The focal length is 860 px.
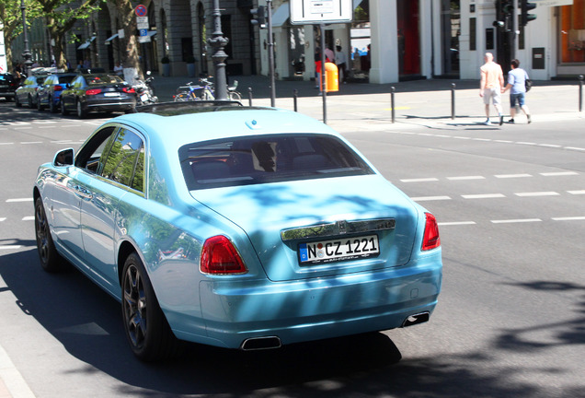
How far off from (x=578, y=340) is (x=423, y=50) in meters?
35.1

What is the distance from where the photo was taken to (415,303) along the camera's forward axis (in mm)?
4895

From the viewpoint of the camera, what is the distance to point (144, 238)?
508cm

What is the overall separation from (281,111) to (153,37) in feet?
203

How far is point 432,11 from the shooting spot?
39.3 m

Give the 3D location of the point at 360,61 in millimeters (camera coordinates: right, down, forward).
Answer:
(3218, -6546, 40875)

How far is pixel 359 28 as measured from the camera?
1592 inches

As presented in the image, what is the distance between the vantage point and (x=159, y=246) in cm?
491

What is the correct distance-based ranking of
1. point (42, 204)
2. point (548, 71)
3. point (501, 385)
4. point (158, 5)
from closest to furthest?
point (501, 385), point (42, 204), point (548, 71), point (158, 5)

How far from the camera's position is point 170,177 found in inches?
204

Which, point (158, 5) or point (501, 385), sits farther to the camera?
point (158, 5)

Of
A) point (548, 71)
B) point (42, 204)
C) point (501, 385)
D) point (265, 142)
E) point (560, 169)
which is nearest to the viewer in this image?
point (501, 385)

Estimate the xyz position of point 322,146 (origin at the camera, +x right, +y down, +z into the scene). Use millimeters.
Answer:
(200, -348, 5754)

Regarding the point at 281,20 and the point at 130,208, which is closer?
the point at 130,208

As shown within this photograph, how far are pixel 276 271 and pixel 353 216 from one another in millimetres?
535

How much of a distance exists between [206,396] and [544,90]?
89.8 ft

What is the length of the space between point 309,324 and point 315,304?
0.39 feet

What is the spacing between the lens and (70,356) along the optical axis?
17.8 ft

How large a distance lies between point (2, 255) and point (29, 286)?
1456 mm

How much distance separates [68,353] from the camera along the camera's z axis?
5.49m

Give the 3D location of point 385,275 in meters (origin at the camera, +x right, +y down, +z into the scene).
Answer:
(0.52, 0.42, 4.79)

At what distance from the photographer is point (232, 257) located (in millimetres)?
4531
